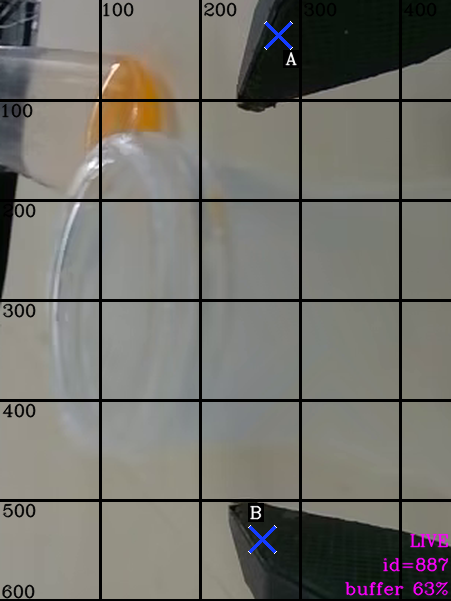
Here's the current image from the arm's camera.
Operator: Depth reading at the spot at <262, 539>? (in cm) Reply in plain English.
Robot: 8.1 centimeters, roughly.
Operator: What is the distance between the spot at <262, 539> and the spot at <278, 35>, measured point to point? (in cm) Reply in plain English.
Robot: It comes to 7.1 centimeters.
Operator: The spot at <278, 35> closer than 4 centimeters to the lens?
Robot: Nope.
